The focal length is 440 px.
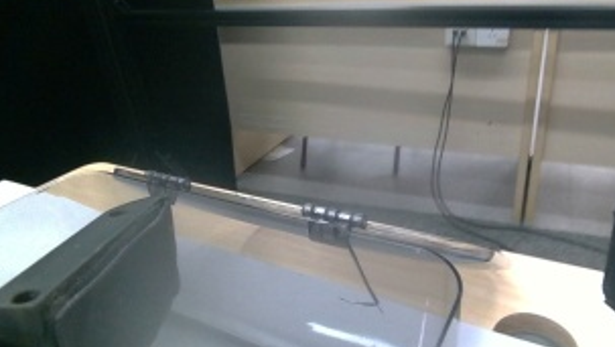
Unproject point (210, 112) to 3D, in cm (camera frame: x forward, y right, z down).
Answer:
(135.8, -28.8, -18.2)

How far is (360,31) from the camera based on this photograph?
1356 mm

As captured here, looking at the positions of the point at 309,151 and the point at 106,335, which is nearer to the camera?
the point at 106,335

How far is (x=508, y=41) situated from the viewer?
1.156m

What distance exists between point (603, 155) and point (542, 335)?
115.0cm

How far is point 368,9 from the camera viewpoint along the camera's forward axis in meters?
0.938

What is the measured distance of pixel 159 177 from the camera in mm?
248

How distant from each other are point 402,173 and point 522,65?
729mm

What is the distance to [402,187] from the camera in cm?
171.4

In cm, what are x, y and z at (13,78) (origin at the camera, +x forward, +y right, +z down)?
(130.5, -81.5, -26.5)

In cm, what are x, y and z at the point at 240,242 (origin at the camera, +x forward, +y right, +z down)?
(23.7, -3.5, 3.7)

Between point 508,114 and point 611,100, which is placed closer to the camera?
point 611,100

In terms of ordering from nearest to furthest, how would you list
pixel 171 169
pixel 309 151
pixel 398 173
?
1. pixel 171 169
2. pixel 398 173
3. pixel 309 151

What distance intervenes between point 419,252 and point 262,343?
12.7cm

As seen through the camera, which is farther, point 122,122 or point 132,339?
point 122,122

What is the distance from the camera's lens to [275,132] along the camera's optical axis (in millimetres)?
1720

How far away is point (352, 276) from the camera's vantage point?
0.673 ft

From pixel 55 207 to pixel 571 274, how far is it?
33.6 centimetres

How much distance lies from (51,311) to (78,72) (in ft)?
5.143

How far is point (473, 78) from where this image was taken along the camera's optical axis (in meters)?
1.245

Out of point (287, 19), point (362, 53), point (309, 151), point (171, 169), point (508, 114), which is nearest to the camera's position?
point (287, 19)

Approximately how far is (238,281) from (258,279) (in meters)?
0.018

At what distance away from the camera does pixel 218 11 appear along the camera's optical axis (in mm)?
1151
